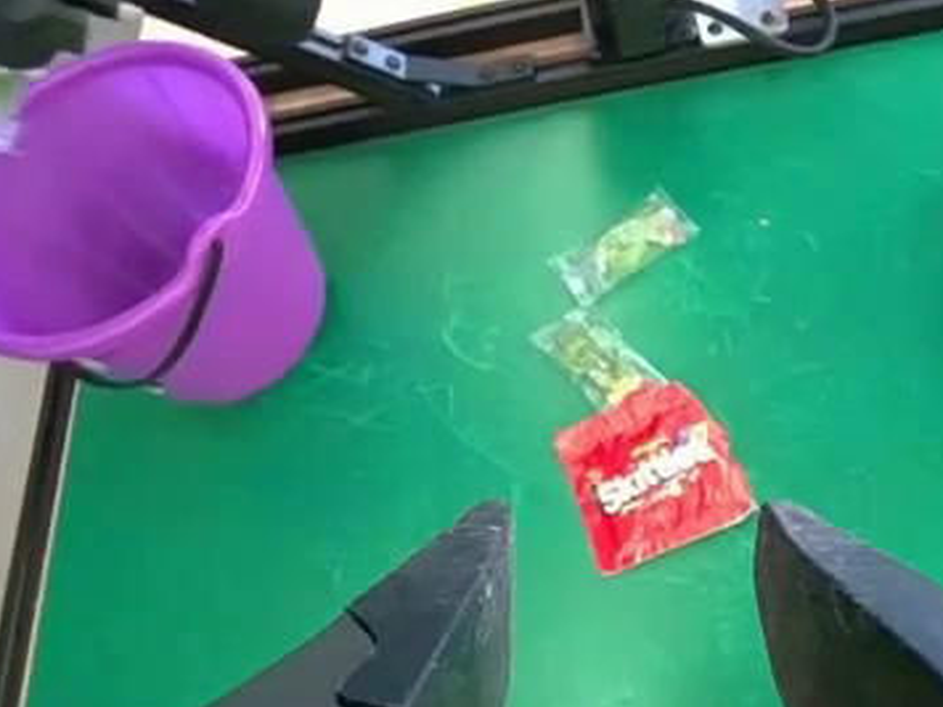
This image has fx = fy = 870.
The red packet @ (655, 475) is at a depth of 41.1 centimetres.
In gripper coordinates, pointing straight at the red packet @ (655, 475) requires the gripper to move down.
